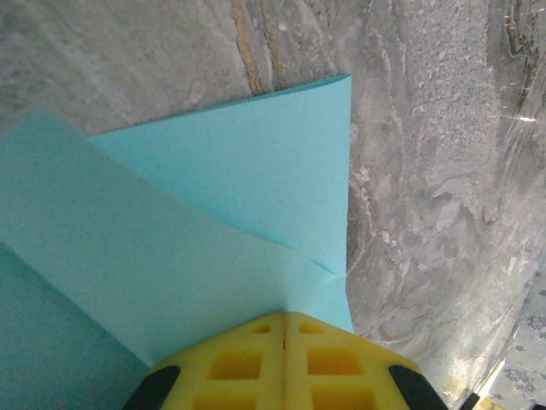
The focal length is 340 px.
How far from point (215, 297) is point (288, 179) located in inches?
1.19

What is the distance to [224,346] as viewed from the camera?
72 mm

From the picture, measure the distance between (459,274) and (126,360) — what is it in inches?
7.98

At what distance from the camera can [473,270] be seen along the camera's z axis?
230 millimetres

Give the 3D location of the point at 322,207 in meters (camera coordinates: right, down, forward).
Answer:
(0.012, 0.001, 0.086)

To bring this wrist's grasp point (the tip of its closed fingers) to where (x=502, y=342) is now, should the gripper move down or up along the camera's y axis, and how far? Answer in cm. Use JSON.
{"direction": "down", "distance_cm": 17.5}

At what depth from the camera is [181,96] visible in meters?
0.05

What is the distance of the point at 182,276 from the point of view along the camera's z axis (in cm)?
6.4

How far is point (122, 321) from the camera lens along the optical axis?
0.06m

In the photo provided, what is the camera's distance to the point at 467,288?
0.765ft

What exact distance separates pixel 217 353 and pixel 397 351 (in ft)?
0.44

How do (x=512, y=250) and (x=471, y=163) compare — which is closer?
(x=471, y=163)

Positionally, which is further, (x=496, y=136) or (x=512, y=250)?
(x=512, y=250)

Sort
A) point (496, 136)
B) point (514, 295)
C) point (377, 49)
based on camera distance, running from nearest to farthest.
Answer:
point (377, 49)
point (496, 136)
point (514, 295)

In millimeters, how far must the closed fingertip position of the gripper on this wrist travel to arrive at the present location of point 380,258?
51

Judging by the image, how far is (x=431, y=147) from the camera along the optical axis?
4.82 inches

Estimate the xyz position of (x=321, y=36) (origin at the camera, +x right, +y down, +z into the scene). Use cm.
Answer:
(0.9, -3.6, 7.0)

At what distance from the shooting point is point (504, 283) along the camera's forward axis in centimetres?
33.4

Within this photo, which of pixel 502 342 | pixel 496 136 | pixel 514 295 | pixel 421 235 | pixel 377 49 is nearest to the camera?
pixel 377 49

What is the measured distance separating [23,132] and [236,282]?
48 mm

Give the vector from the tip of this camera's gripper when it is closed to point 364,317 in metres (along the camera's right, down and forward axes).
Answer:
(0.033, 0.009, 0.038)

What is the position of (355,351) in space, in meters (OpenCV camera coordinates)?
(0.016, 0.030, 0.069)

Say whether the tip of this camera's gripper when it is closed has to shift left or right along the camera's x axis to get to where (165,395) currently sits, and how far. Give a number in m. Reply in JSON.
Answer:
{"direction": "left", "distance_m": 0.020}

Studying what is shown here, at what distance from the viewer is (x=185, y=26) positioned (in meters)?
0.05

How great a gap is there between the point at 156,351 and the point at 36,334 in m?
0.02

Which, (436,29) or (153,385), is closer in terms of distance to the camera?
(153,385)

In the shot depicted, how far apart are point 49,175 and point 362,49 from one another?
71mm
